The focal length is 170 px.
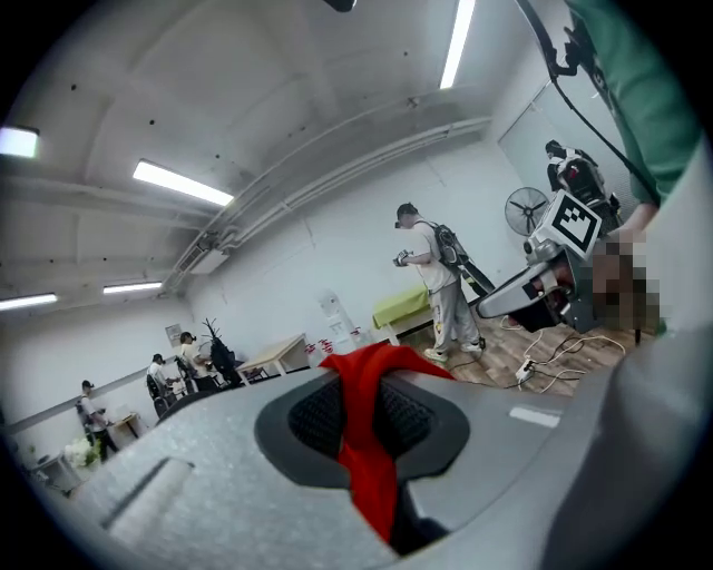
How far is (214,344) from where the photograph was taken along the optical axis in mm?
2356

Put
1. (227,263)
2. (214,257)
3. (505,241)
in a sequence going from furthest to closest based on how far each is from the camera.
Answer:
(227,263), (214,257), (505,241)

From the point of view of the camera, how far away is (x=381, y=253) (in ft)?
9.382

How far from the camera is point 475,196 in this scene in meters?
2.498

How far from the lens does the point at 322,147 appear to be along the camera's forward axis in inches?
97.04

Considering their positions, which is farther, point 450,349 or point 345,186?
point 345,186

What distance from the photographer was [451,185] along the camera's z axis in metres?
2.560

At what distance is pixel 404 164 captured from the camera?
266.8cm

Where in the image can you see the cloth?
(367, 429)

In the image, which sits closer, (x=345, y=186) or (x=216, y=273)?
(x=345, y=186)

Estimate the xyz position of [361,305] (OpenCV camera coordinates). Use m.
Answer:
(0.095, 0.427, 2.968)

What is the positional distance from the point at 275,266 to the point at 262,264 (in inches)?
13.87

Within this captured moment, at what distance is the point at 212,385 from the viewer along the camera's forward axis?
7.275 ft

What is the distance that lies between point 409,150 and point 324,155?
4.989 ft

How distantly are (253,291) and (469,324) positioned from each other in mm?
3907

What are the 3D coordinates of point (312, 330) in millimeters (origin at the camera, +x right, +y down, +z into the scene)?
(-852, 947, 3153)

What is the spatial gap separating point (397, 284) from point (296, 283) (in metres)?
1.876

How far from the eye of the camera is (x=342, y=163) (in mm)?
2671
